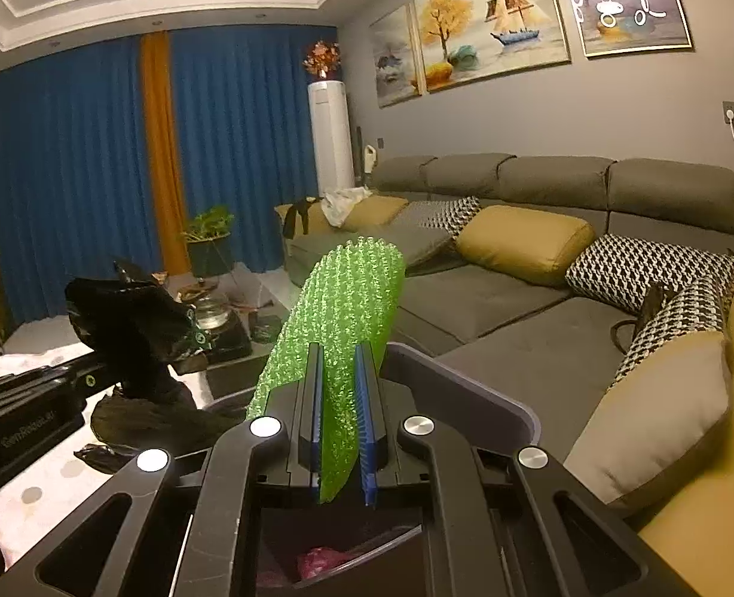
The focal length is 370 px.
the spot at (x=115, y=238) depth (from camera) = 2.62 m
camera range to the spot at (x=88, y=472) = 0.27 m
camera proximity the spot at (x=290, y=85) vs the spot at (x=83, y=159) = the spot at (x=83, y=159)
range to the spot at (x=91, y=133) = 2.26 m
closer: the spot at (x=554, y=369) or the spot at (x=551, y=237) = the spot at (x=554, y=369)
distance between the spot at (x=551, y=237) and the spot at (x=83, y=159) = 3.40 m
